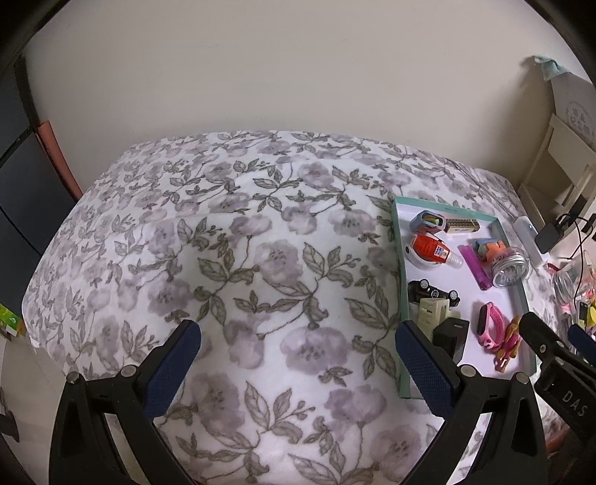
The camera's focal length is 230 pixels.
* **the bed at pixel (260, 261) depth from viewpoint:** 12.2 in
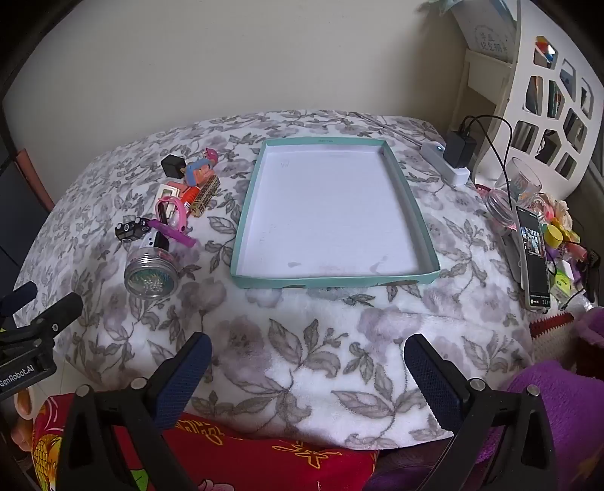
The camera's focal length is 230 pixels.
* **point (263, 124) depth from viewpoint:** 19.1 in
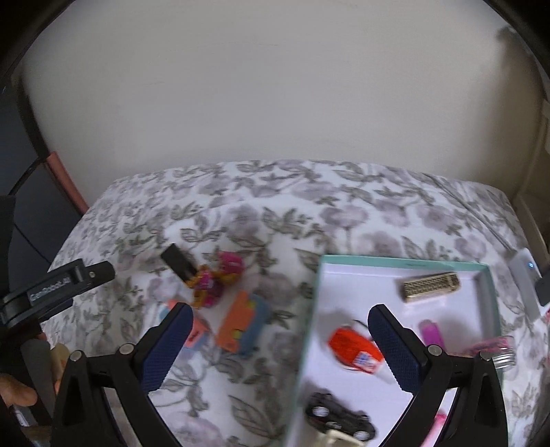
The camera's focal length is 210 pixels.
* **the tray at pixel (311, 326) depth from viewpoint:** 7.3 in
